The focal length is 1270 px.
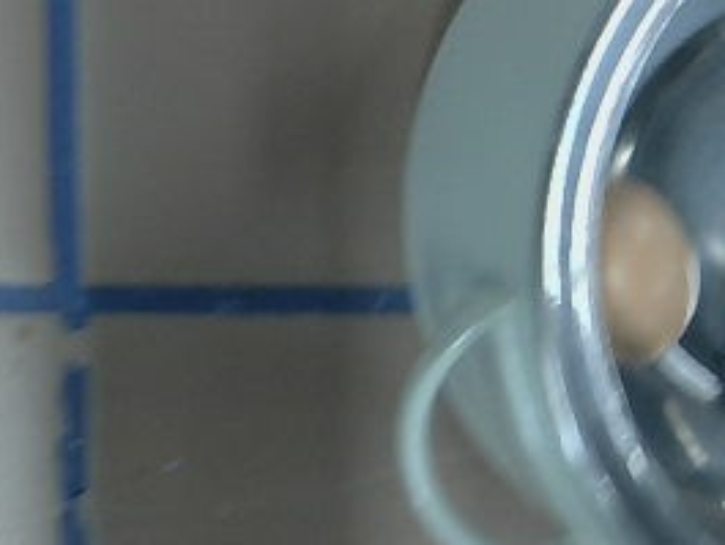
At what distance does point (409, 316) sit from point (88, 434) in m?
0.113

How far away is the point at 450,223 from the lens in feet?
1.155

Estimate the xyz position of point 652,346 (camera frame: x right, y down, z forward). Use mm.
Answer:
(79, 20, 365)

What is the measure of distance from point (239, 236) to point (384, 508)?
0.347ft

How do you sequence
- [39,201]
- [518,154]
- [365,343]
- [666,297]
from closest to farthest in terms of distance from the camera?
[518,154]
[666,297]
[39,201]
[365,343]

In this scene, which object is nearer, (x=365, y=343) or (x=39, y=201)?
(x=39, y=201)

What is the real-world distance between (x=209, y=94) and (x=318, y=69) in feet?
0.120

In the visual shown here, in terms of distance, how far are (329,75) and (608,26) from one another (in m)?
0.142

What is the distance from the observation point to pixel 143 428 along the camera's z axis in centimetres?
42.0

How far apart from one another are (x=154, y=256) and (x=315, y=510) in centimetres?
10.3

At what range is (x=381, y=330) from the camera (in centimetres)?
43.1

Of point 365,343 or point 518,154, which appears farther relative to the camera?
point 365,343

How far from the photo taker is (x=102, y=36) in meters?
0.395

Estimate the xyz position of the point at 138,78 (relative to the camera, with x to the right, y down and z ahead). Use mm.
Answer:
(-72, -62, 400)

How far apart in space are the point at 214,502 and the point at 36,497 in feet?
0.194

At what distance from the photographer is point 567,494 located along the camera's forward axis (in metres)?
0.310

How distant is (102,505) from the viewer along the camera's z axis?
42.2 centimetres

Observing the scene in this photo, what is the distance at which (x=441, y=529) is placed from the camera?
315 mm

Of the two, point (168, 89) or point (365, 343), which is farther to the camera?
point (365, 343)

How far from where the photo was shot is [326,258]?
1.386ft

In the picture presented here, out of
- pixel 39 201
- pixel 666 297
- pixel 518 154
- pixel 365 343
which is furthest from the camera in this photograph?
pixel 365 343

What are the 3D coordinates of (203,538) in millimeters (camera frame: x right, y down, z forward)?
(-54, 89, 431)

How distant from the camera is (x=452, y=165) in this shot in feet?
1.156
